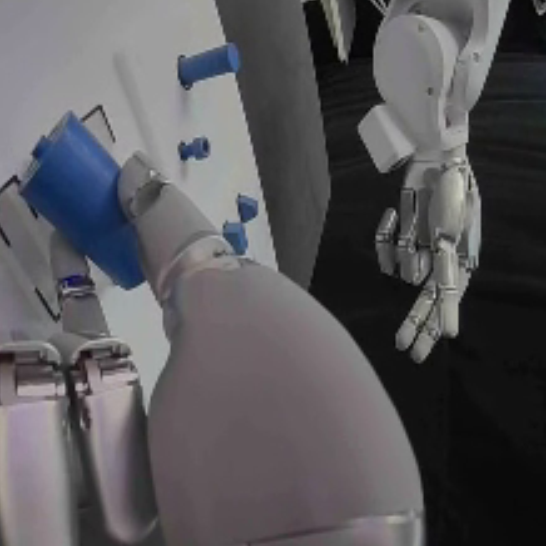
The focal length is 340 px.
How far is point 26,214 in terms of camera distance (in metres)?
0.116

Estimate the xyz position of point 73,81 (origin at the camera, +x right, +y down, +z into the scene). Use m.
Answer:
(-0.100, -0.085, 0.145)

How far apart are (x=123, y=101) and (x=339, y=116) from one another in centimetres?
181.7

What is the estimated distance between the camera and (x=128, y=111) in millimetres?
185

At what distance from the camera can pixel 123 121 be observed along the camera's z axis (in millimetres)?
181

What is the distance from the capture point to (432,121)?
29.6 cm

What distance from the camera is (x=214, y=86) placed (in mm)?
279

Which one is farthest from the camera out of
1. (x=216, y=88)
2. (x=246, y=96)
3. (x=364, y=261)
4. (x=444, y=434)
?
(x=364, y=261)

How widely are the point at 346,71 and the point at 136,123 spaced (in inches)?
95.91

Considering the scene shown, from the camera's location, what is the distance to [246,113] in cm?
36.0

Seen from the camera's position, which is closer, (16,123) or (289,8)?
(16,123)

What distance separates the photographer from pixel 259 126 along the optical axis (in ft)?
1.293

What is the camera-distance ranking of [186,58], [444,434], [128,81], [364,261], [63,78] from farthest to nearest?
[364,261]
[444,434]
[186,58]
[128,81]
[63,78]

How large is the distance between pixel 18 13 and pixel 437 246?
0.334m

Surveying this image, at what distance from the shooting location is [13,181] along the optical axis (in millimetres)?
108

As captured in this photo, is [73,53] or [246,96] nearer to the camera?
[73,53]

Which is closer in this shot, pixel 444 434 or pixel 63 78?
pixel 63 78

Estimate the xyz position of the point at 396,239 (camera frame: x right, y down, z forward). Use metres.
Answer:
(0.133, -0.029, 0.356)

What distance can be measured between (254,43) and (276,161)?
0.126 meters

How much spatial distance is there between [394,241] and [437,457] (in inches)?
21.31

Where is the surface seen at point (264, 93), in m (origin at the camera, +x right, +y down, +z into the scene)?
(-0.004, -0.182, 0.413)

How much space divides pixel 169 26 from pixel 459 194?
27.4 centimetres

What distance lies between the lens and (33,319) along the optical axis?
0.421ft
